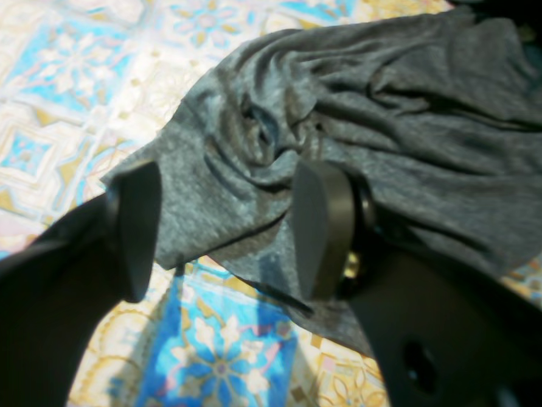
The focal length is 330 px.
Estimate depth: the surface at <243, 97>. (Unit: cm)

Approximately 24.4 centimeters.

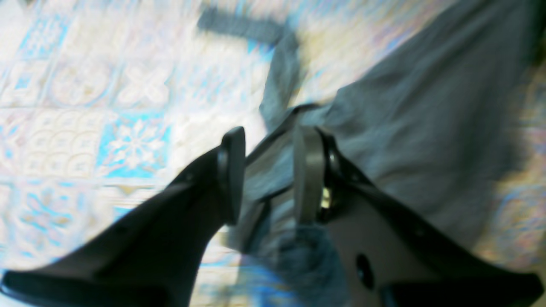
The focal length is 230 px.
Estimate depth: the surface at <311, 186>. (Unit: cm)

Approximately 9.1 centimeters.

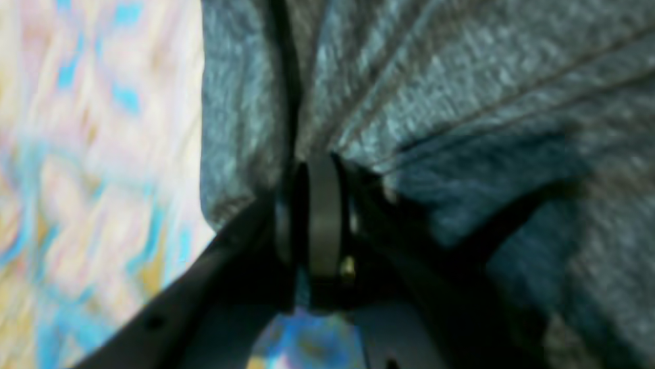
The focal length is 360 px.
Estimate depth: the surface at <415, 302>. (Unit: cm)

Approximately 6.5 centimeters.

